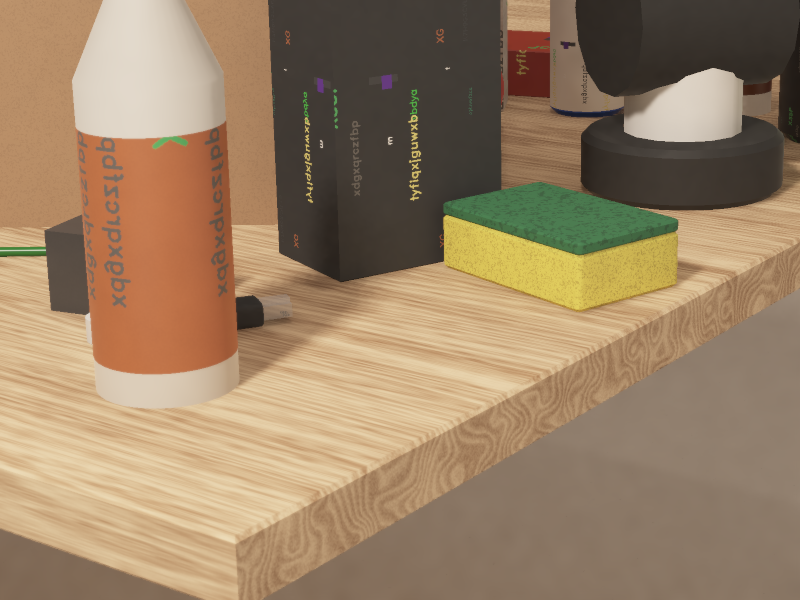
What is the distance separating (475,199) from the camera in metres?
0.937

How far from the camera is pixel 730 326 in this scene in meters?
0.928

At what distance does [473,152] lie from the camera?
3.099 ft

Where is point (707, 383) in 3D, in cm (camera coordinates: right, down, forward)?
(47.2, 12.8, 281.1)

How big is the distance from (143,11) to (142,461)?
177 millimetres

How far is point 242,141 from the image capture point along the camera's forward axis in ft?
3.333

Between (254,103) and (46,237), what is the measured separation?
0.583 feet

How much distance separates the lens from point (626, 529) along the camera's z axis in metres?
2.317

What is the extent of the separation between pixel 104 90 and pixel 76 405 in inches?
5.31

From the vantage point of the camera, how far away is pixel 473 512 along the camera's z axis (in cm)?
237.7

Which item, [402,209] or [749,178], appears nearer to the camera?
[402,209]

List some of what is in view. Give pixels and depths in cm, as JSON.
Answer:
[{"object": "sponge", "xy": [561, 245], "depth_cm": 86.4}]

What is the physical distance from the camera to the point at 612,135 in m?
1.068

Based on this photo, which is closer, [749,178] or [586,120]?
[749,178]

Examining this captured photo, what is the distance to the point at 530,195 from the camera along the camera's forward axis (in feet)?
3.091

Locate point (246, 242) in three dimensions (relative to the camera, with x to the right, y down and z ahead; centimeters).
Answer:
(-8.3, -3.1, 99.6)

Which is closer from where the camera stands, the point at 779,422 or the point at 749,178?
the point at 749,178

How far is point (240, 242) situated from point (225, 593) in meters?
0.376
